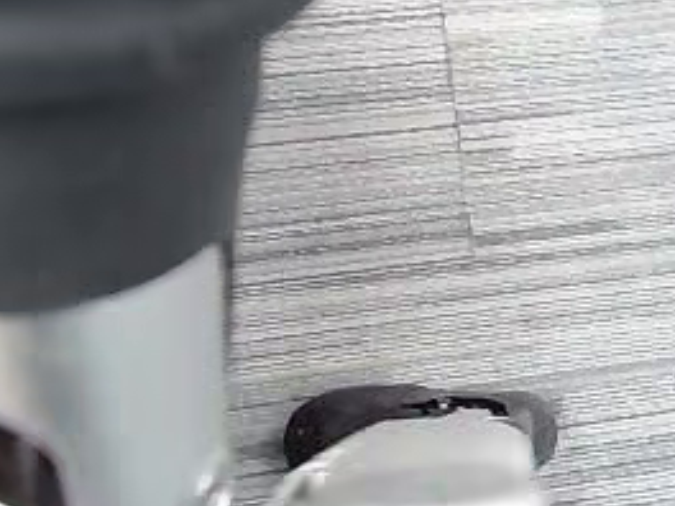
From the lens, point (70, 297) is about 72 millimetres away.
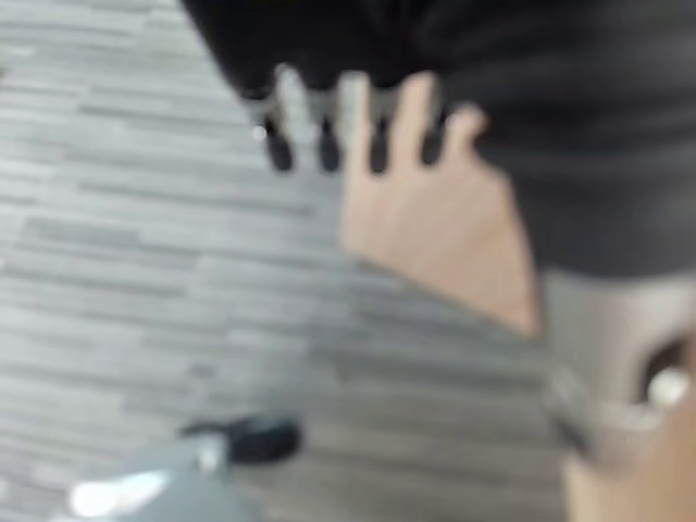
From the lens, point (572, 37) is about 62 millimetres away.
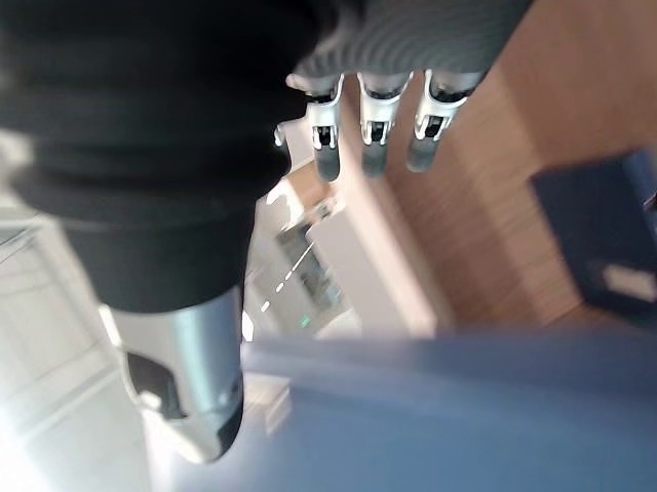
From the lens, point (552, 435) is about 135 millimetres away.
